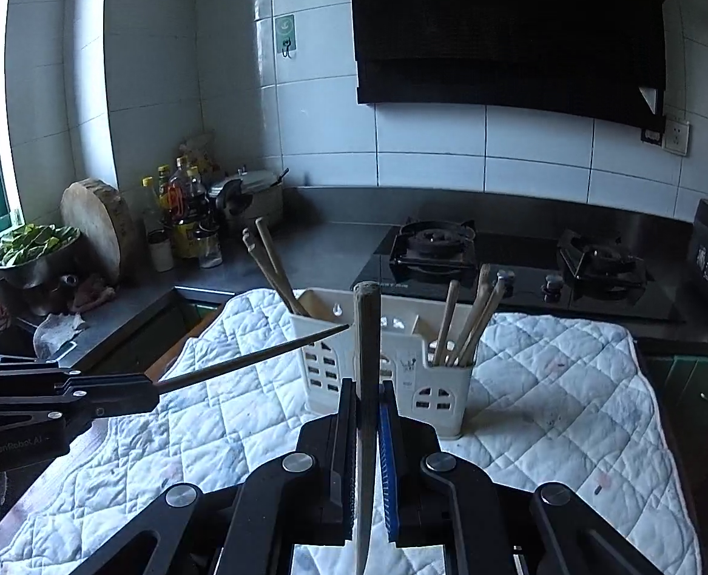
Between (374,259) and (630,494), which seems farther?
(374,259)

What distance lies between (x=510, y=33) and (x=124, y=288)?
1209 mm

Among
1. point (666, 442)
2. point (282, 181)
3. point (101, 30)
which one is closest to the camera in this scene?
point (666, 442)

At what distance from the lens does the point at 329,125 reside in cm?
110.1

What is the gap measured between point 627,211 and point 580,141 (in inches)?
10.18

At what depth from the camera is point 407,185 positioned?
111.7 centimetres

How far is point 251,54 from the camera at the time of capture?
3.455ft

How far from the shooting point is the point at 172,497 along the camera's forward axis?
0.062 meters

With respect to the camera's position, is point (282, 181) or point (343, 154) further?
point (282, 181)

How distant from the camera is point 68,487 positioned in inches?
12.10

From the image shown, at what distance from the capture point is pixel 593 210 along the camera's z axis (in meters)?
0.928

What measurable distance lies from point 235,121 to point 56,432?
1283 millimetres

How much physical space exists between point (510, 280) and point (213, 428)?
62.2cm

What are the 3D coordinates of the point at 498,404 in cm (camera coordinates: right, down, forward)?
(18.3, 14.7, 43.0)

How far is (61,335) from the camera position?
654 mm

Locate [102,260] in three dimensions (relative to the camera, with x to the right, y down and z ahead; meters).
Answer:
(-0.672, -0.077, 0.836)

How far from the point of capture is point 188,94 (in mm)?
1110
